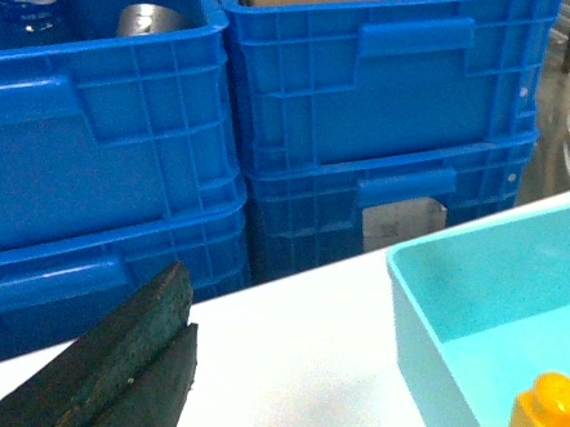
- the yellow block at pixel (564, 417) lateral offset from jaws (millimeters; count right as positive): 100
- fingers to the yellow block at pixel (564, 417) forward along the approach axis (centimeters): 9.3
